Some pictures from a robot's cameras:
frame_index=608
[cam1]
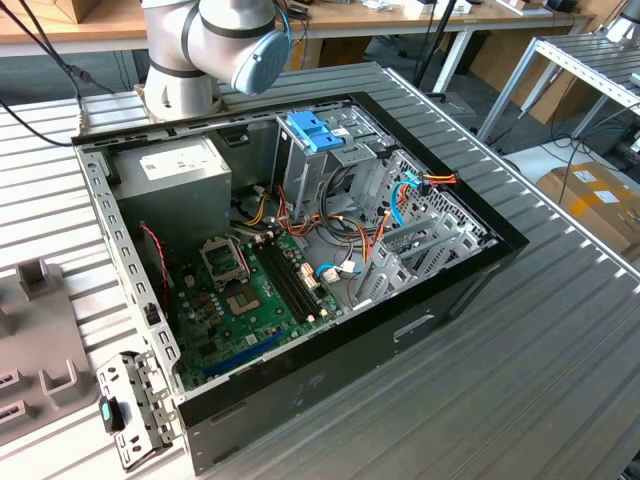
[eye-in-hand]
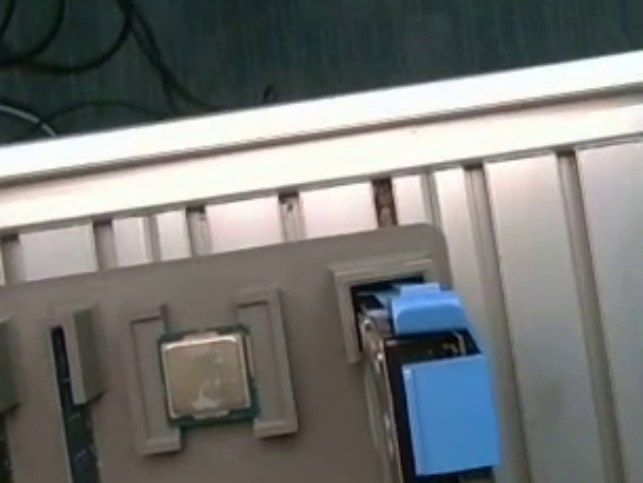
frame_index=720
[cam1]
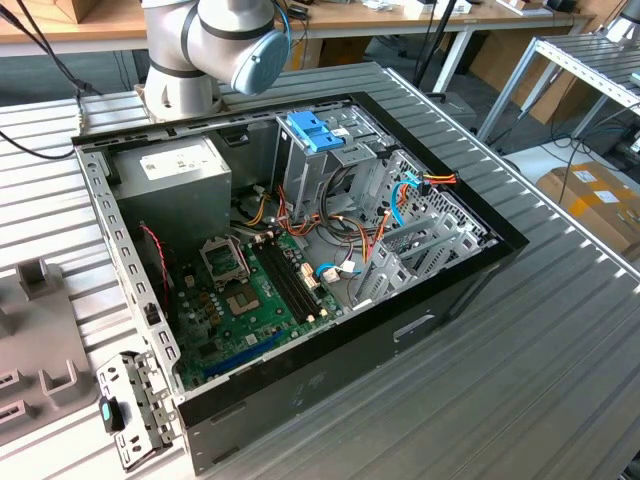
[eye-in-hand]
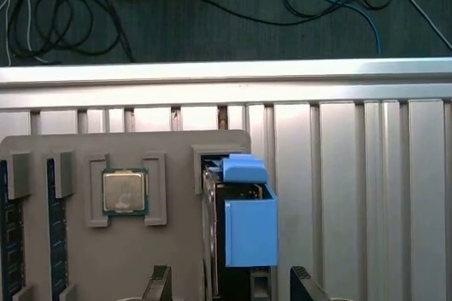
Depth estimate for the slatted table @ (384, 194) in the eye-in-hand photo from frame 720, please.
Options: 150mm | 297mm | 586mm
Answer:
297mm
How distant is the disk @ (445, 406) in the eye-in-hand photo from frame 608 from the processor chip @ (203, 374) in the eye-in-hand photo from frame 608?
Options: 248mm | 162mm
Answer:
162mm
